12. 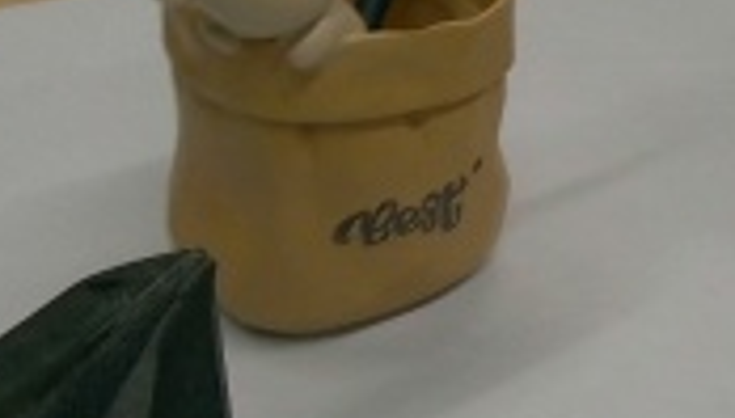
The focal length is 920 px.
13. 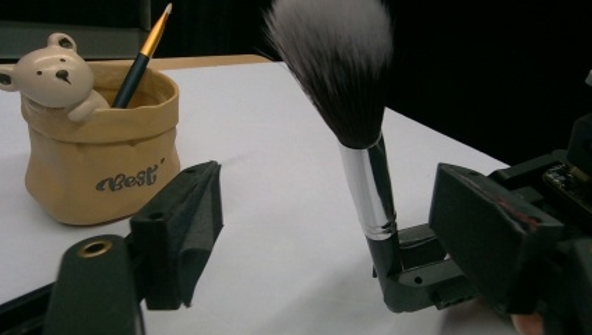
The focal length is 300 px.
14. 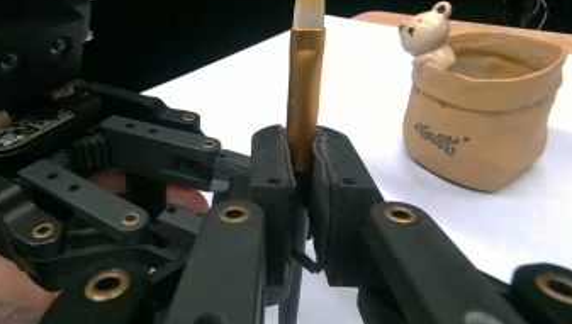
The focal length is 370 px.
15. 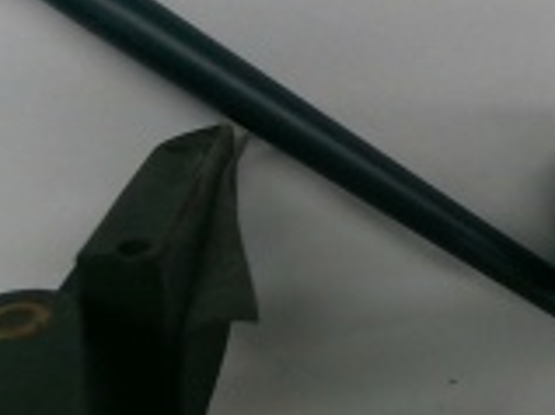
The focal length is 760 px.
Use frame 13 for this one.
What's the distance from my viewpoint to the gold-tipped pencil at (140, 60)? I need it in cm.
Approximately 19 cm
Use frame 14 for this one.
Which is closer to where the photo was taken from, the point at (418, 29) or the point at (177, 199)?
The point at (177, 199)
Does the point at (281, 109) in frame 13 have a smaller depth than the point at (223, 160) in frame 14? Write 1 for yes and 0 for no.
0
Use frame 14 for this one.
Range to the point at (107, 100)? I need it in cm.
Approximately 15 cm
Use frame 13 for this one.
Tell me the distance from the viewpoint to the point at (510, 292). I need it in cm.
Approximately 7 cm
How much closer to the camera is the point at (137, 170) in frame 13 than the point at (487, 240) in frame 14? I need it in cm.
3 cm
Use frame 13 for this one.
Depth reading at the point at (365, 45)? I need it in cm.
Approximately 6 cm
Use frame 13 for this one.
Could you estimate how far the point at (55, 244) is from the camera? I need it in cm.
Approximately 17 cm
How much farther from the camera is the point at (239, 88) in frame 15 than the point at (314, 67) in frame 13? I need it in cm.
4 cm
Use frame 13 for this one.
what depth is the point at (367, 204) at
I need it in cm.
Approximately 9 cm
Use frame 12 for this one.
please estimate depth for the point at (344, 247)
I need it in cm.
Approximately 21 cm
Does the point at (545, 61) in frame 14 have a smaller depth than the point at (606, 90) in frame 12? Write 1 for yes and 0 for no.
1
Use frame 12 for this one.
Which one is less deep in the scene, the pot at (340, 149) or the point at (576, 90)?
The pot at (340, 149)
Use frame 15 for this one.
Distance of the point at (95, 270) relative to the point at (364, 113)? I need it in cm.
Approximately 5 cm
